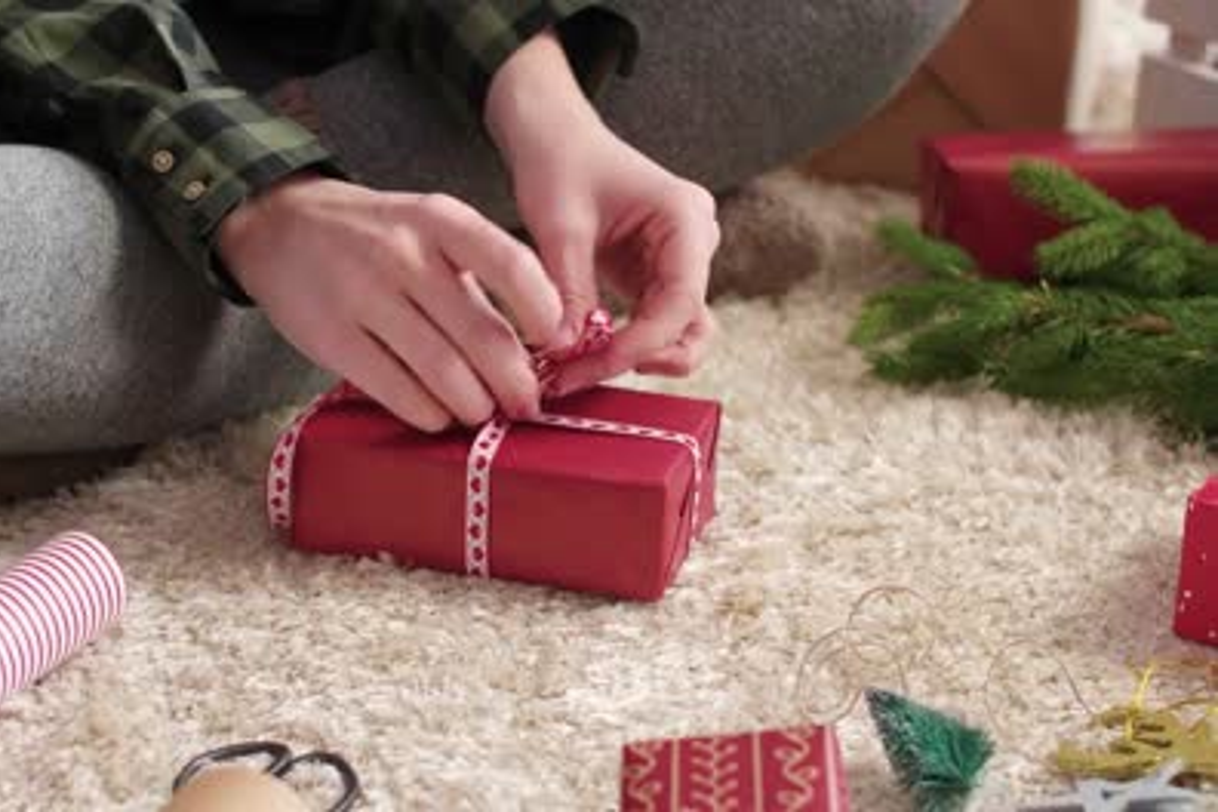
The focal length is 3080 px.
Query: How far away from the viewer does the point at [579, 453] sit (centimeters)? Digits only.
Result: 139
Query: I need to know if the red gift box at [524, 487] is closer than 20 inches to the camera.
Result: no
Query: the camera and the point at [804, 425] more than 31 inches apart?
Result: yes
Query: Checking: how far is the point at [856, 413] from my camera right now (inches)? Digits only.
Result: 63
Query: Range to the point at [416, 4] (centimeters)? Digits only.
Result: 160
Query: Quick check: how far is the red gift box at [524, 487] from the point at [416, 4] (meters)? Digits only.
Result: 0.33
